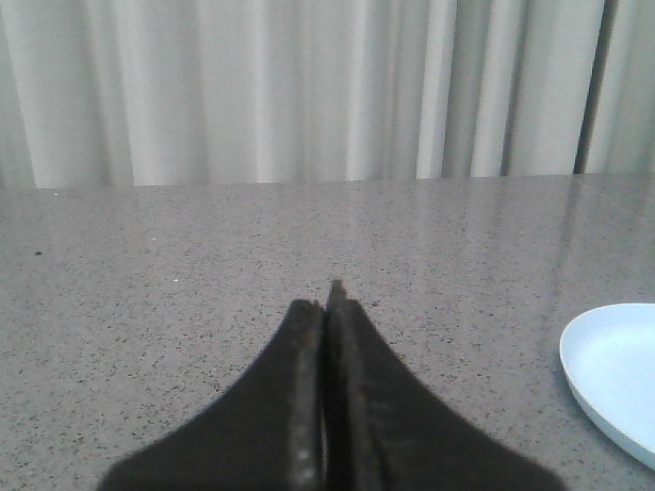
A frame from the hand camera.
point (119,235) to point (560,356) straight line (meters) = 0.467
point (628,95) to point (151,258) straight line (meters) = 0.713
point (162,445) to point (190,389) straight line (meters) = 0.320
